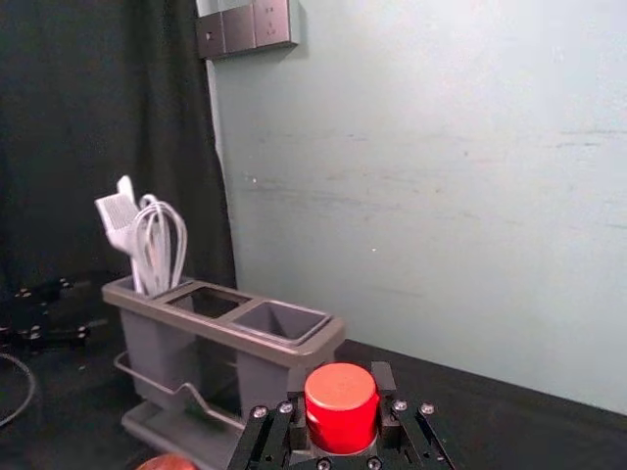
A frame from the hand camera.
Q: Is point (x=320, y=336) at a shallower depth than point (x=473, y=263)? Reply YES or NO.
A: YES.
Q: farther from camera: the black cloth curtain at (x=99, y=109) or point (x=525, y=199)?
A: The black cloth curtain at (x=99, y=109).
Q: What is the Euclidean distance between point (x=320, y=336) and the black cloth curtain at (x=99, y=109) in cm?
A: 78.9 cm.
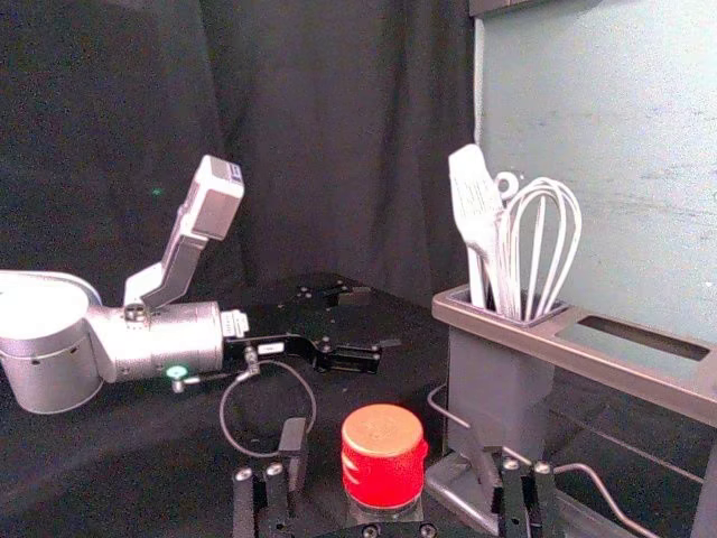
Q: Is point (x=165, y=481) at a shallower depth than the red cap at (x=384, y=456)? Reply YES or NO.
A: NO.
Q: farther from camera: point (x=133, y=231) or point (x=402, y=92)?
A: Point (x=402, y=92).
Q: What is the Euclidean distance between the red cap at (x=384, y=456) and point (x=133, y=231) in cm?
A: 68.8 cm.
